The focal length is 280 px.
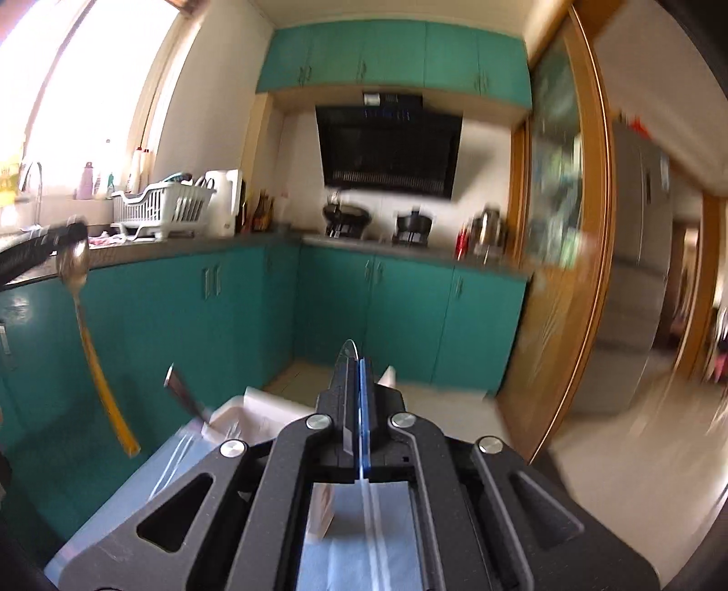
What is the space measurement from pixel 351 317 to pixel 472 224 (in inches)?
39.25

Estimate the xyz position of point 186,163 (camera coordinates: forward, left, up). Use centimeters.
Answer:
(115.0, 91.6, 69.4)

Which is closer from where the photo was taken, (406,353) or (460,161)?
(406,353)

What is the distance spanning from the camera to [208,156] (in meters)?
1.292

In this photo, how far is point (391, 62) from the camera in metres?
1.277

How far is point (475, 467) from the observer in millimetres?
64

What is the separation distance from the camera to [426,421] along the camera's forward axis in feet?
0.259

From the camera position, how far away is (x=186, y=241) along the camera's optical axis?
702mm

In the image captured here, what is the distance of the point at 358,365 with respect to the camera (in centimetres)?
12.3

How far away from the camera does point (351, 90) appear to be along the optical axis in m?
1.464

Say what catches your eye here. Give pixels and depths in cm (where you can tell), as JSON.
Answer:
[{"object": "metal utensil handle", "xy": [182, 395], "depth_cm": 22.3}, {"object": "white container", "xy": [245, 402], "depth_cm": 30.6}, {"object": "bench", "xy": [182, 243], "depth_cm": 69.0}, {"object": "yellow-handled spoon", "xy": [74, 268]}, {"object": "dish rack", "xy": [159, 204], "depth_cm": 66.9}]

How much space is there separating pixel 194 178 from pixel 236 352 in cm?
97.3

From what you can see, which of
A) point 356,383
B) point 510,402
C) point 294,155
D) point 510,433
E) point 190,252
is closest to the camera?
point 356,383

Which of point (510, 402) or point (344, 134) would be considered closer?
point (510, 402)

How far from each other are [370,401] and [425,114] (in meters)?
1.729

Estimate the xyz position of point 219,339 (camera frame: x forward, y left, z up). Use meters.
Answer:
(0.950, 0.527, -0.165)

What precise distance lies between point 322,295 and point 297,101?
144.5 centimetres

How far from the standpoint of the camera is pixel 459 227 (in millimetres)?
1841
